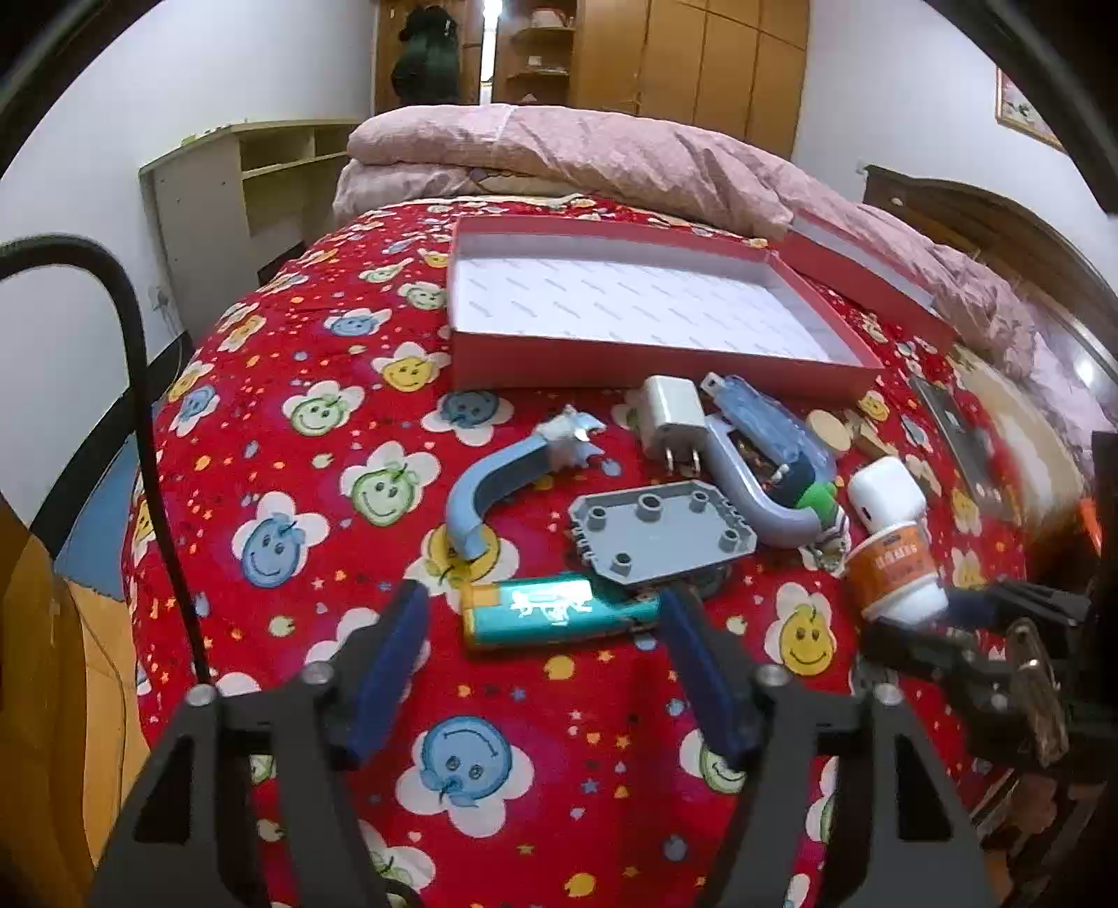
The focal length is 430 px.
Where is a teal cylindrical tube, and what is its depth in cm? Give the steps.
Position in the image: (564, 606)
Opposite edges: (555, 575), (564, 641)
Apparent size = sqrt((564 - 555)^2 + (641 - 575)^2) = 67 px
Real size ≈ 2.1 cm
Depth = focal length * real size / apparent size = 430 * 2.1 / 67 = 13.5 cm
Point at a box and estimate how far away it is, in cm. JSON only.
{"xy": [553, 301], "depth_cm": 25.9}
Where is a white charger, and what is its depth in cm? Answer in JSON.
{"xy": [669, 408], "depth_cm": 17.2}
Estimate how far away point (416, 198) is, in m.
0.656
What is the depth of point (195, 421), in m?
0.171
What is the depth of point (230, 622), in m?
0.117
